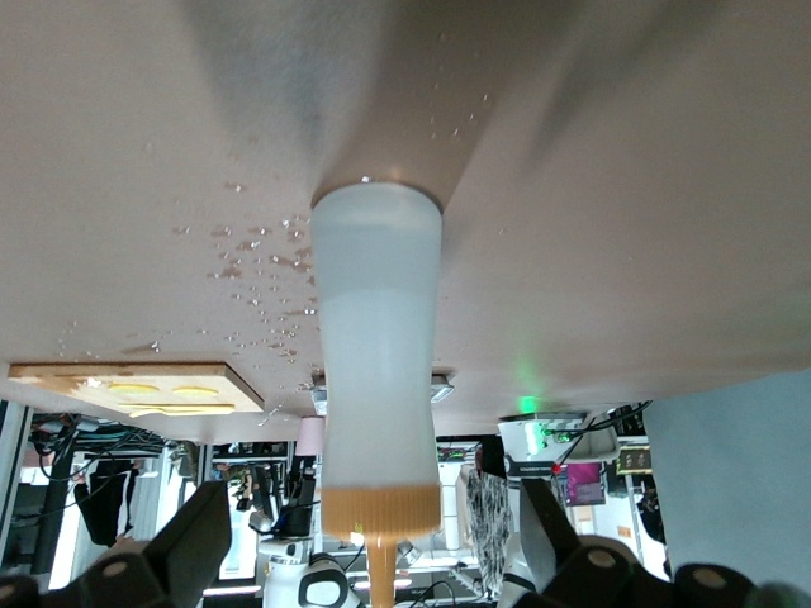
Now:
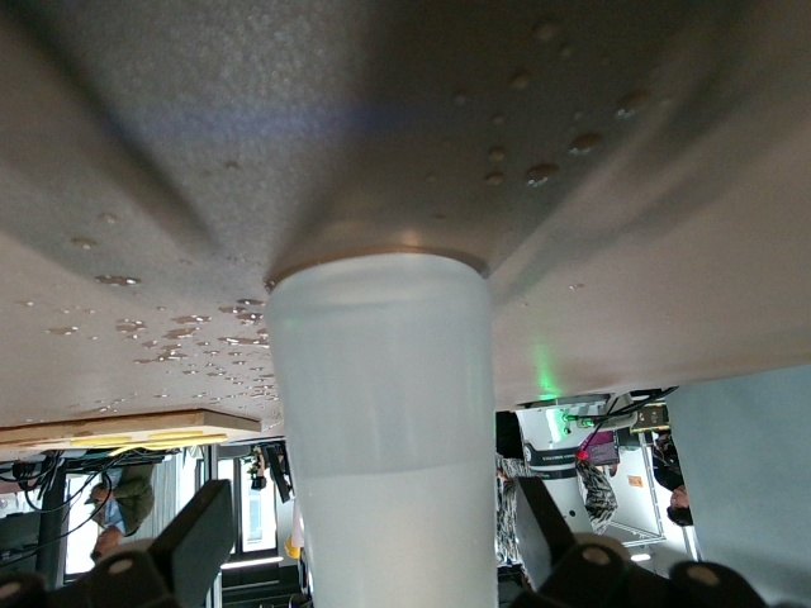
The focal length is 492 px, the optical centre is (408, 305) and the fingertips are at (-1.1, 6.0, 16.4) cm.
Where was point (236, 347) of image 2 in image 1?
[277, 268]
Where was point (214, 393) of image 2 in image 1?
[242, 336]
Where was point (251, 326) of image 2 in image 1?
[293, 245]
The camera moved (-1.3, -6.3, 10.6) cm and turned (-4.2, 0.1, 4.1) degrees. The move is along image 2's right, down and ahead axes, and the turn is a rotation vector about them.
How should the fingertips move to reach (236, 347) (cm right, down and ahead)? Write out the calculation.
Same point in image 1: (277, 268)
Lens distortion: small
With the camera's turn undone = (277, 268) rotated by (4.2, -0.1, -4.1) degrees = (271, 241)
Parallax in y = 241 − 347 = -106 px
Pixels from centre = 241 − 305 = -64 px
Depth = (focal length × move down − pixels from centre × move ahead) ÷ parallax = (492 × (-6.3) − (-64) × 10.6) ÷ (-106) = (-3099.6 − (-678.4)) ÷ (-106) = -2421.2 ÷ (-106) = 22.8 cm
Right of the camera = (x − centre x) × depth ÷ focal length = (236 − 408) × 22.8 ÷ 492 = -8.0 cm
Down from the camera = (y − centre y) × depth ÷ focal length = (347 − 305) × 22.8 ÷ 492 = 1.9 cm
From the fingertips = (right, down, depth) − fingertips = (-8.0, 1.9, 22.8) − (-1.1, 6.0, 16.4) = (-6.9, -4.1, 6.4) cm
Between the fingers? no
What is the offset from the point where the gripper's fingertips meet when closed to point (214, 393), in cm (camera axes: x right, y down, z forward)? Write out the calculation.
Same point in image 1: (242, 336)
Lens distortion: small
With the camera's turn undone = (242, 336) rotated by (4.2, -0.1, -4.1) degrees = (243, 312)
Parallax in y = 312 − 393 = -81 px
Pixels from centre = 312 − 305 = 7 px
Depth = (focal length × move down − pixels from centre × move ahead) ÷ parallax = (492 × (-6.3) − 7 × 10.6) ÷ (-81) = (-3099.6 − 74.2) ÷ (-81) = -3173.8 ÷ (-81) = 39.2 cm
Right of the camera = (x − centre x) × depth ÷ focal length = (214 − 408) × 39.2 ÷ 492 = -15.5 cm
Down from the camera = (y − centre y) × depth ÷ focal length = (393 − 305) × 39.2 ÷ 492 = 7.0 cm
From the fingertips = (right, down, depth) − fingertips = (-15.5, 7.0, 39.2) − (-1.1, 6.0, 16.4) = (-14.4, 1.0, 22.8) cm
Between the fingers? no
